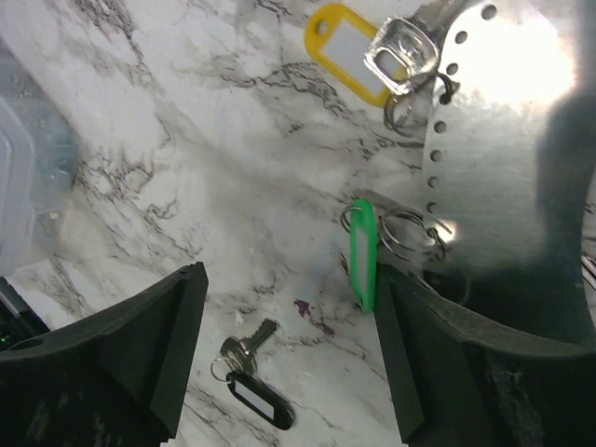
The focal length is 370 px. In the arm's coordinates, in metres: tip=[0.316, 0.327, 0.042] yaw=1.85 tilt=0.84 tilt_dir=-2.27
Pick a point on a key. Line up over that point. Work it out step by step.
Key: pixel (247, 388)
Where the gripper would land: (317, 258)
Offset right in the image ≈ -0.049 m
Offset up in the image ≈ -0.087 m
Image right, in the arm's axes = (cos(yaw), sin(yaw)) = (cos(1.85), sin(1.85)) = (-0.276, 0.961)
Image up, in the arm's axes = (-sin(yaw), cos(yaw)) = (-0.961, -0.276)
Move = offset right × image right + offset up × image up = -0.049 × (-0.276, 0.961) + (-0.087) × (-0.961, -0.276) = (0.097, -0.023) m
Goal = tip + move = (0.316, 0.327) + (0.097, -0.023) = (0.413, 0.304) m
Distance to move = √(0.097² + (-0.023)²) = 0.100 m
Lined up already (within 0.02 m)? 0.100 ≥ 0.02, so no
